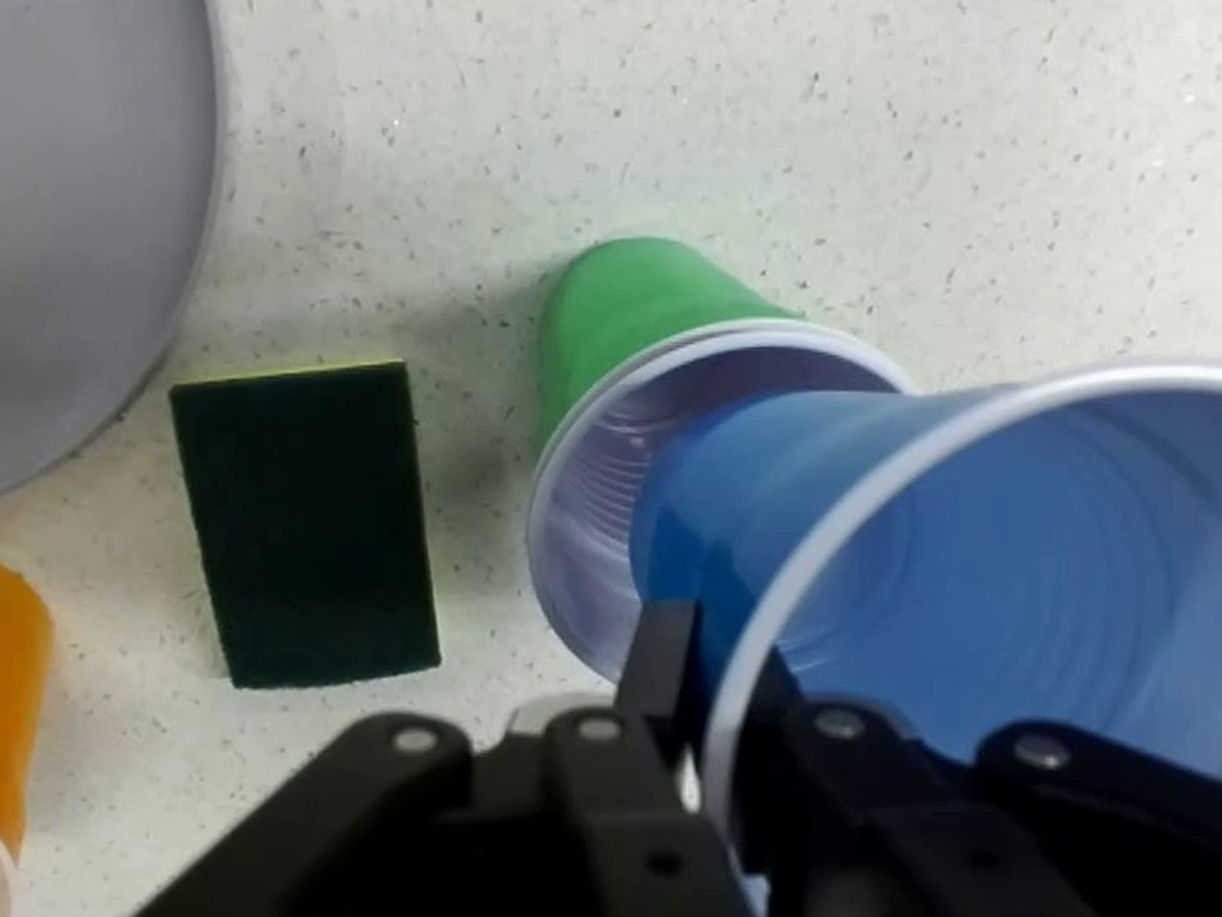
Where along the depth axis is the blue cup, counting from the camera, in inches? 7.5 in
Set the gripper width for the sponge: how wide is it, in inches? 2.7 in
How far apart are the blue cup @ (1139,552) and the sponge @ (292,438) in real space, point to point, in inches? 9.4 in
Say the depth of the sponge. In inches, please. 14.4 in
